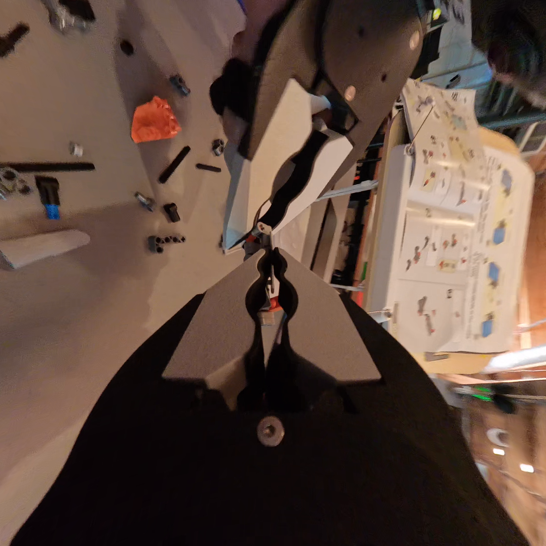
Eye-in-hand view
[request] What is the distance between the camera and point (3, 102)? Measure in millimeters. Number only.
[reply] 118
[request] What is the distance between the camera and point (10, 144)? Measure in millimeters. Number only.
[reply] 122
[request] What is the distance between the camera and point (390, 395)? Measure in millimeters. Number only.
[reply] 60
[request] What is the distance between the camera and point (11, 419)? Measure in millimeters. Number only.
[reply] 133
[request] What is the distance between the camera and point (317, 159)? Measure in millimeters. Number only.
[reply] 143
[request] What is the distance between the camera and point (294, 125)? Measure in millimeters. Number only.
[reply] 119
